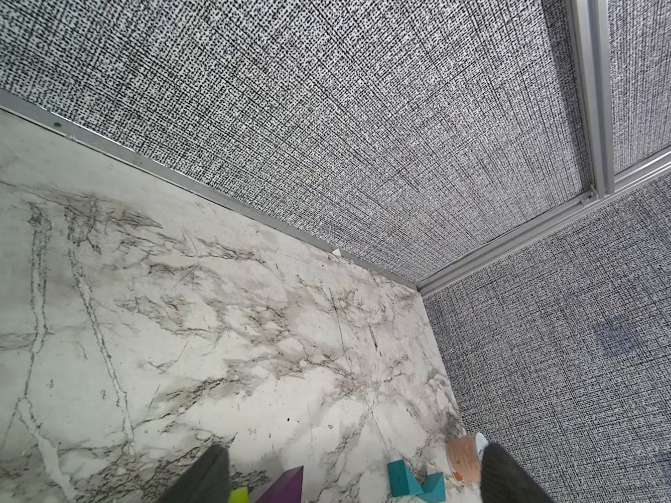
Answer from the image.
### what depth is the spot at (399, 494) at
~0.453 m

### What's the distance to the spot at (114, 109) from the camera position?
~0.371 m

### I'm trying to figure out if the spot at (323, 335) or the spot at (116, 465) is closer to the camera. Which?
The spot at (116, 465)

